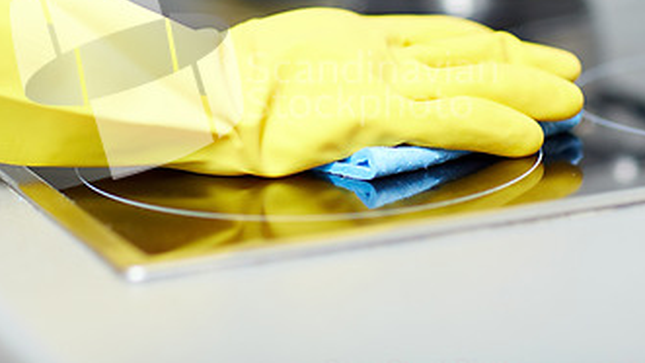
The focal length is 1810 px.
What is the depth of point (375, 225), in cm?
72.5
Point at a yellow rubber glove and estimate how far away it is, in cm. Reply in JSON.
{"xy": [232, 86], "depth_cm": 79.1}
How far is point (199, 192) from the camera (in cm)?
77.4
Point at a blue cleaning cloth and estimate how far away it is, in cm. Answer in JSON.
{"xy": [412, 157], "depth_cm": 78.4}
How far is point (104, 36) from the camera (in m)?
0.78
